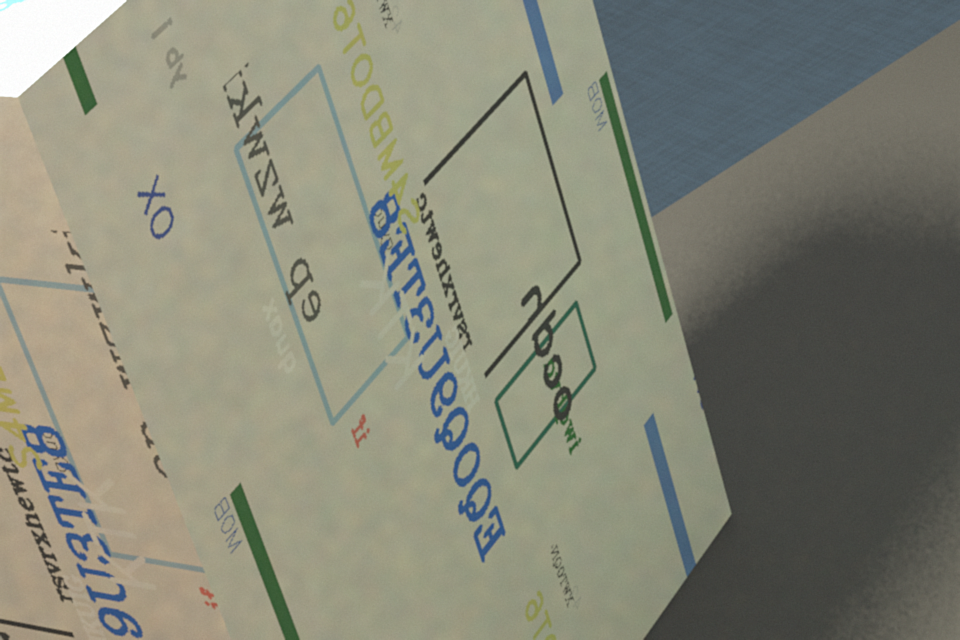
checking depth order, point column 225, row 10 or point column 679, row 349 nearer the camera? point column 225, row 10
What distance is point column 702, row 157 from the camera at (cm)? 215.3 centimeters
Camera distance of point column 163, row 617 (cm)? 55.2 centimeters
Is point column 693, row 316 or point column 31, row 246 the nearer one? point column 31, row 246
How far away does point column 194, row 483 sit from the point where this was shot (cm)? 53.2 centimeters
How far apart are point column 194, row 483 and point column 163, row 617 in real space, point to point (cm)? 3.4 centimeters
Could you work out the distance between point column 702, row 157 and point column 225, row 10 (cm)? 163.9 centimeters
